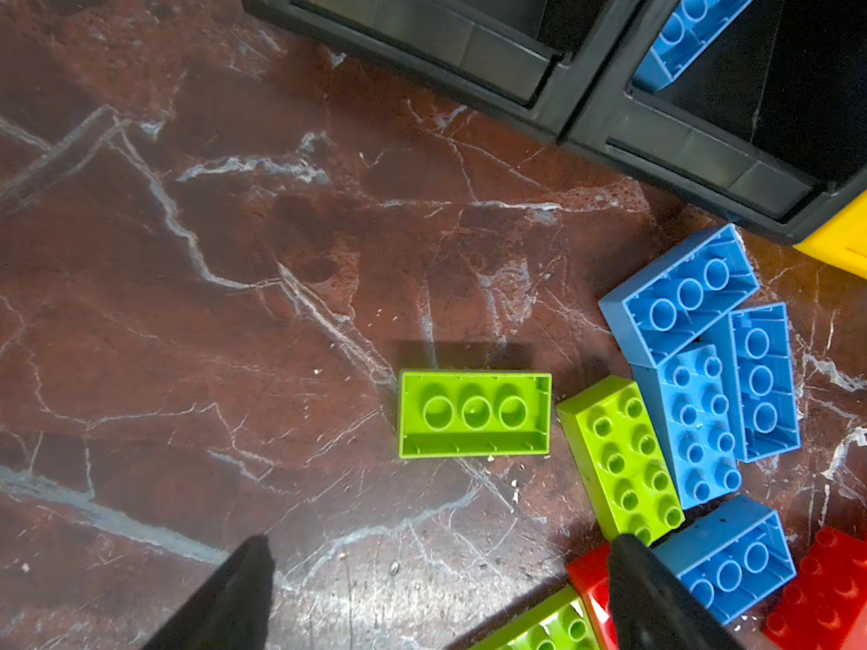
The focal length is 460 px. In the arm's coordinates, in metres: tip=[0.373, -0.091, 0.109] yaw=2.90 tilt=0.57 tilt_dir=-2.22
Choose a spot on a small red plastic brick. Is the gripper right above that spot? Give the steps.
Small red plastic brick: pixel (829, 622)
Spot straight below the gripper: (384, 444)
Offset right in the image ~ 0.205 m
Offset up in the image ~ -0.084 m
Image right, in the arm's axes = (cos(yaw), sin(yaw)) = (cos(2.90), sin(2.90)) = (-0.971, 0.239)
Image up, in the arm's axes = (-sin(yaw), cos(yaw)) = (-0.239, -0.971)
Move = offset right * image right + offset up * image up = 0.205 * (-0.971, 0.239) + (-0.084) * (-0.239, -0.971) = (-0.179, 0.131) m
New position = tip + move = (0.373, -0.091) + (-0.179, 0.131) = (0.194, 0.040) m
Distance to move = sqrt((-0.179)**2 + 0.131**2) = 0.222 m
Lined up (within 0.02 m)? 0.222 >= 0.02, so no
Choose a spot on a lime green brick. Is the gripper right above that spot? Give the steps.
Lime green brick: pixel (603, 417)
Spot straight below the gripper: (384, 444)
Offset right in the image ~ 0.087 m
Offset up in the image ~ 0.011 m
Image right, in the arm's axes = (cos(yaw), sin(yaw)) = (cos(2.90), sin(2.90)) = (-0.971, 0.239)
Image up, in the arm's axes = (-sin(yaw), cos(yaw)) = (-0.239, -0.971)
Move = offset right * image right + offset up * image up = 0.087 * (-0.971, 0.239) + 0.011 * (-0.239, -0.971) = (-0.087, 0.010) m
New position = tip + move = (0.373, -0.091) + (-0.087, 0.010) = (0.286, -0.081) m
Distance to move = sqrt((-0.087)**2 + 0.010**2) = 0.088 m
Lined up (within 0.02 m)? 0.088 >= 0.02, so no
